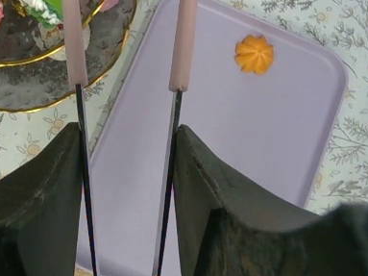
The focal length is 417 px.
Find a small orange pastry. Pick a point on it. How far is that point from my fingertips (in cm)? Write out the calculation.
Where the fingertips would meet: at (128, 132), depth ≈ 14.9 cm
Small orange pastry: at (254, 52), depth ≈ 44.3 cm
Ahead = object depth − fingertip depth = 44.3 − 14.9 = 29.4 cm
Right of the fingertips ≈ 13.2 cm
Down from the fingertips ≈ -4.9 cm
Total distance = √(ahead² + right² + down²) = √(29.4² + 13.2² + (-4.9)²) = 32.6 cm
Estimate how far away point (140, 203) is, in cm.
42.4
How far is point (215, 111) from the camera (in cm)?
44.3
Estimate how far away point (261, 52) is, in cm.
44.3
